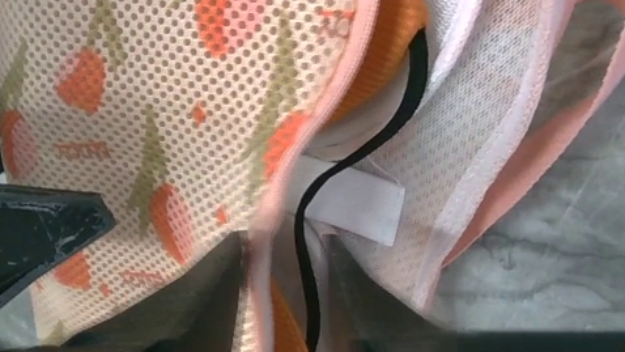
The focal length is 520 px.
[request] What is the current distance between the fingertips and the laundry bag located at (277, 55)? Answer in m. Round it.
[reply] From the end effector fingertips to the laundry bag located at (277, 55) it is 0.05 m.
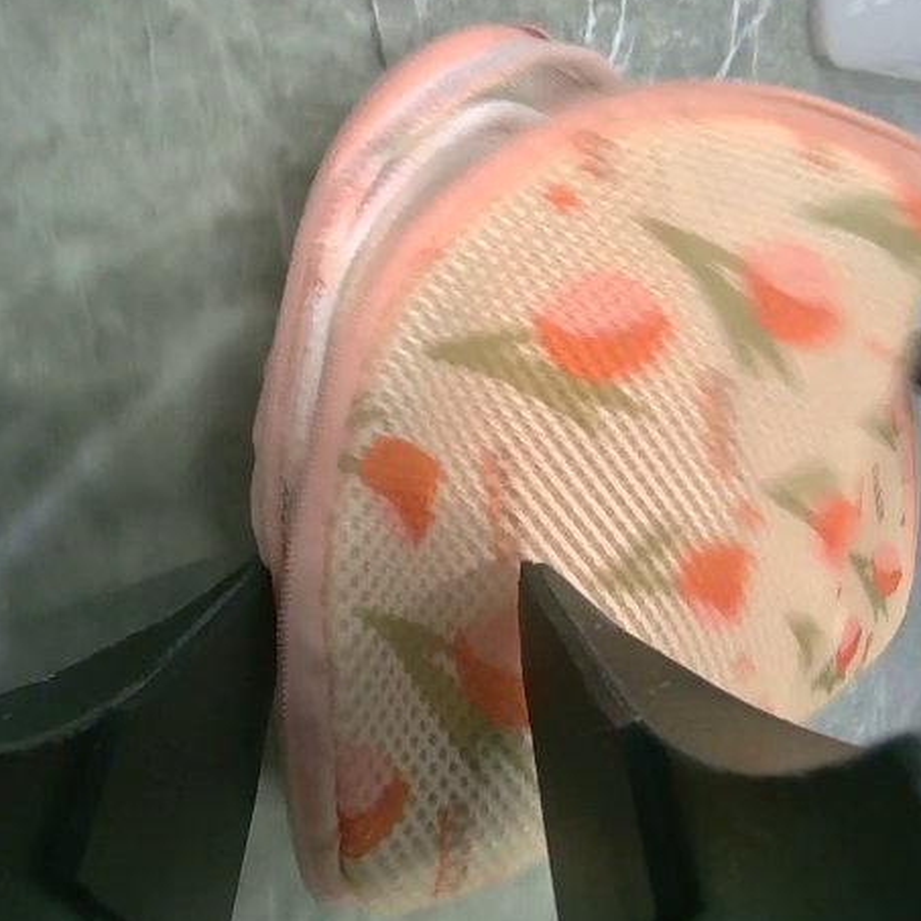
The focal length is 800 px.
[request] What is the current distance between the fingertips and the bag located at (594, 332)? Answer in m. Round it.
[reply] From the end effector fingertips to the bag located at (594, 332) it is 0.06 m.
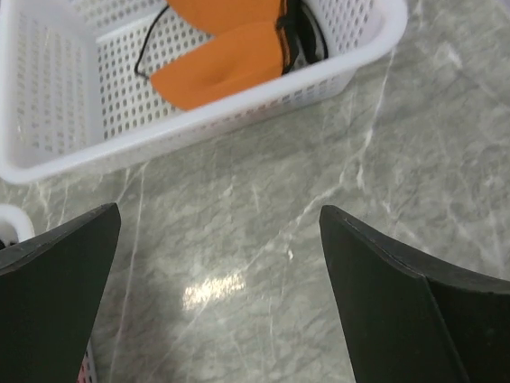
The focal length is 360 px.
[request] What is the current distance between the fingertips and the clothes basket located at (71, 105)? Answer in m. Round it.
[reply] From the end effector fingertips to the clothes basket located at (71, 105) it is 0.31 m.
